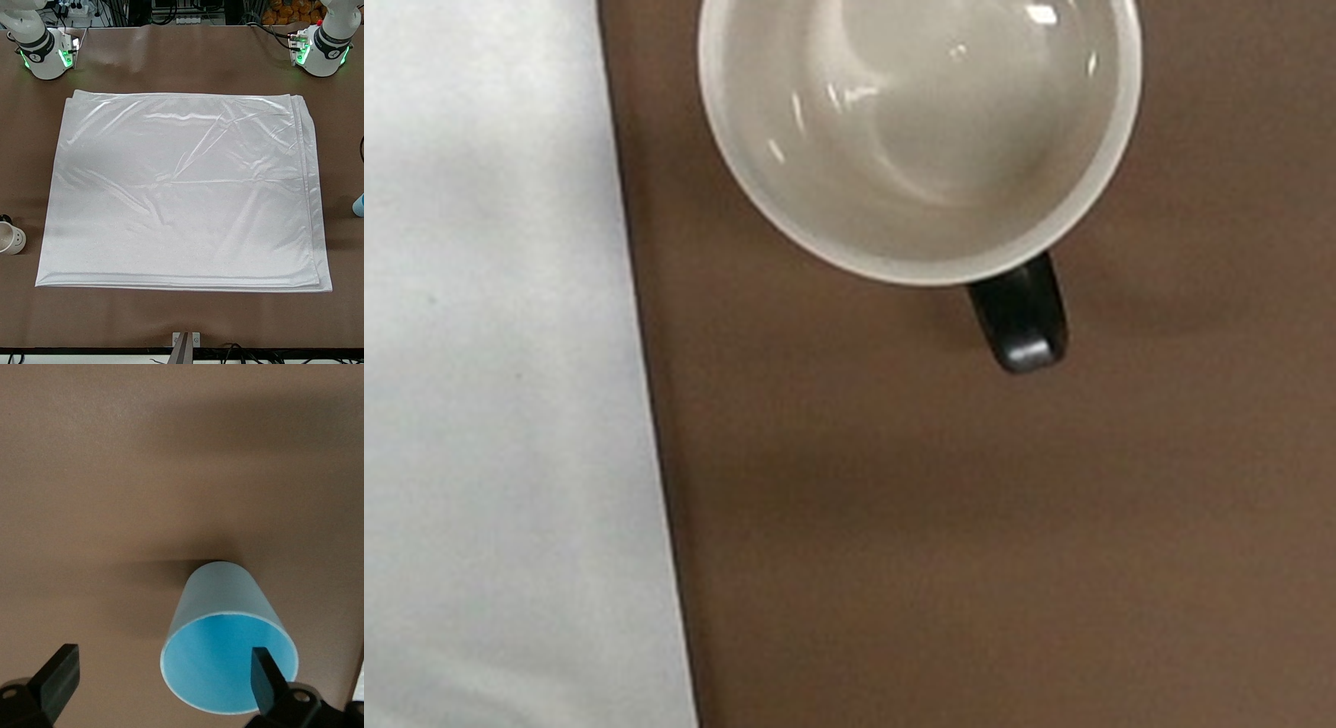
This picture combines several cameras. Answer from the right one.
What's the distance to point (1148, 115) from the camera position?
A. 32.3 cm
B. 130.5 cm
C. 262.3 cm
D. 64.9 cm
A
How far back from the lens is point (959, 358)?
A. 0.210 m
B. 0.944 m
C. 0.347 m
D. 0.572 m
C
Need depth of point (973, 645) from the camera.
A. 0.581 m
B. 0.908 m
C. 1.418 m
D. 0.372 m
D
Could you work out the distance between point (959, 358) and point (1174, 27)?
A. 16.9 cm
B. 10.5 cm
B
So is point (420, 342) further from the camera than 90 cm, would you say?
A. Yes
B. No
B
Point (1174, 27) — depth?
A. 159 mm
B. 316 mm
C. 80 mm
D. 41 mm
B
